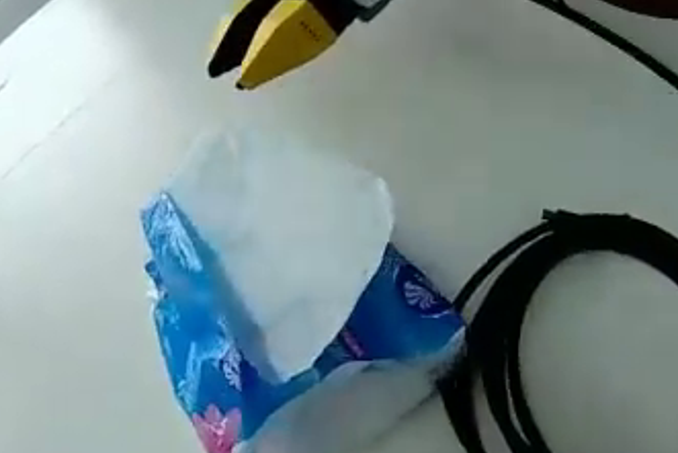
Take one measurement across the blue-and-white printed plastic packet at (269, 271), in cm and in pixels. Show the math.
Real size ≈ 12.9 cm
Opposite edges: (198, 144), (364, 441)
Size in pixels = √((364 - 198)² + (441 - 144)²) = 340 px
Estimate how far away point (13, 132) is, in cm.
47.9
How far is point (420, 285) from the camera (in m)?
0.144
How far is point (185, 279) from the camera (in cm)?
14.2
